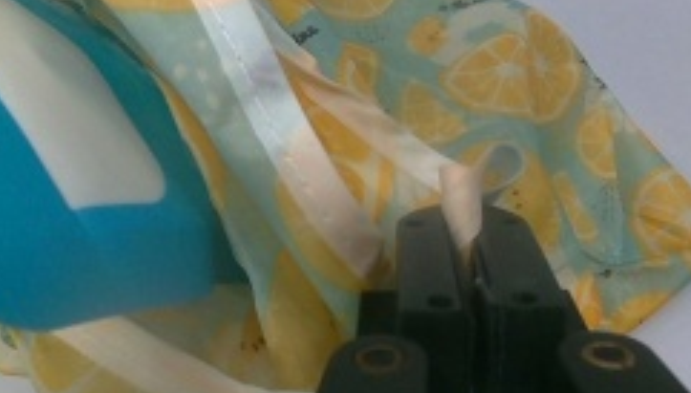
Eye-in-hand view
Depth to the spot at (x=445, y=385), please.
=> Approx. 80 mm
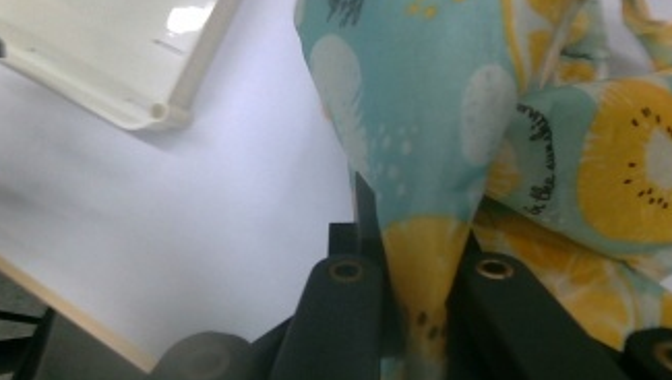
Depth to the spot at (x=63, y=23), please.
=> Approx. 405 mm
